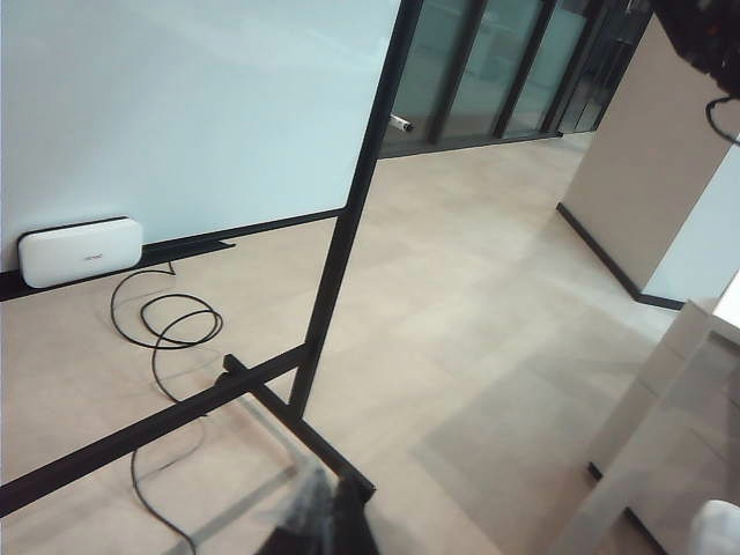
Query: What's the small white box at [67, 253]'s width (centimeters)?
Result: 6.0
